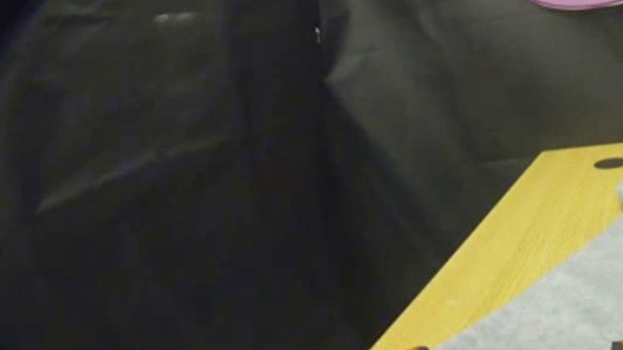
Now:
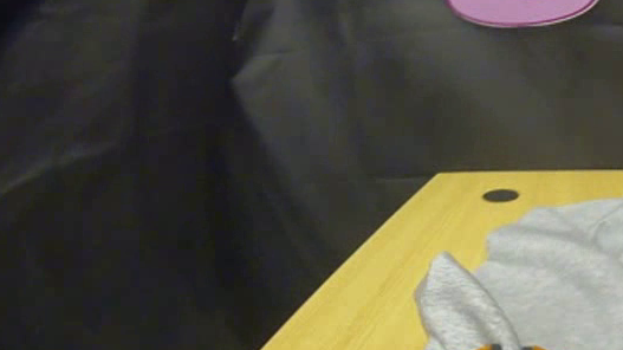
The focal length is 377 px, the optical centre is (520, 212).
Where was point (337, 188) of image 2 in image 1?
[443, 176]
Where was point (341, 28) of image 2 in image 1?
[425, 25]
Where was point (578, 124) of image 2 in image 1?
out of view
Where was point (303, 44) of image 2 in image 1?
[390, 43]
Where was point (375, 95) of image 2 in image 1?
[470, 83]
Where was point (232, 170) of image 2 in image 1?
[333, 168]
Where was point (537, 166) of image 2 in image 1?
out of view
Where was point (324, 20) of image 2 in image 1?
[407, 19]
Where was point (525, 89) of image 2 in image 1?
[614, 65]
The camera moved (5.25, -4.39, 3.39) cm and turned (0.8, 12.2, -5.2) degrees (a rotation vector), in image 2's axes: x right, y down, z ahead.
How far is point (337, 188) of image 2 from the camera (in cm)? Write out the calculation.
In image 1: (443, 176)
Lens distortion: too large to triangulate
Depth by eye ~ 69.2 cm
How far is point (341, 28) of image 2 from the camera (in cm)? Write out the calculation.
In image 1: (425, 25)
Lens distortion: too large to triangulate
Depth by eye ~ 57.3 cm
